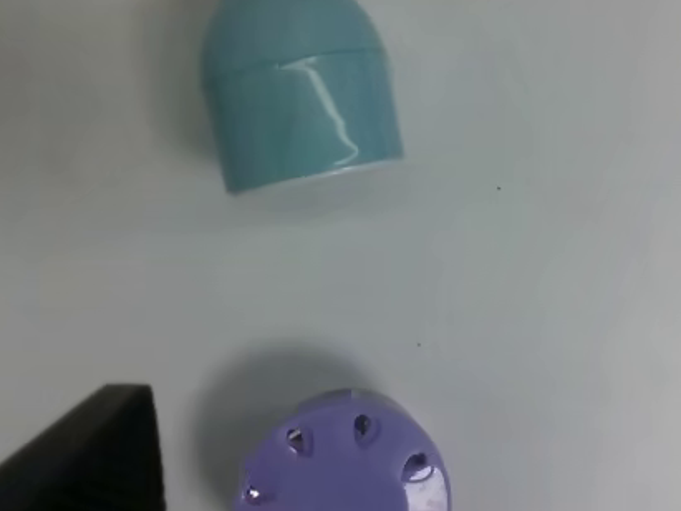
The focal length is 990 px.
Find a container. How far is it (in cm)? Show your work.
Pixel: (343, 505)
Edge pixels: (239, 496), (449, 496)
Size in the image = 449 - 239 = 210 px
Real size ~ 7.3 cm
Distance = focal length * real size / size in the image = 990 * 7.3 / 210 = 34.4 cm
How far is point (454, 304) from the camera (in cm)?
40.3
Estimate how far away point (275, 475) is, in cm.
34.6
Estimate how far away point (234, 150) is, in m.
0.32
